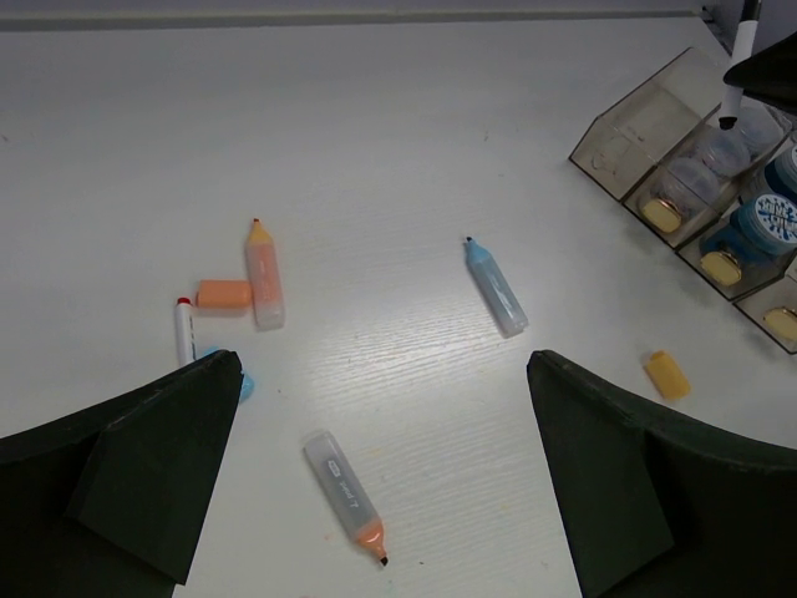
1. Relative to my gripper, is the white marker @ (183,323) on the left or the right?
Left.
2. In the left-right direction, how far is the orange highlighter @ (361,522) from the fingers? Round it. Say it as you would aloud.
Two centimetres to the left.
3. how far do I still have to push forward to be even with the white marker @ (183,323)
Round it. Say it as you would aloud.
Fifteen centimetres.
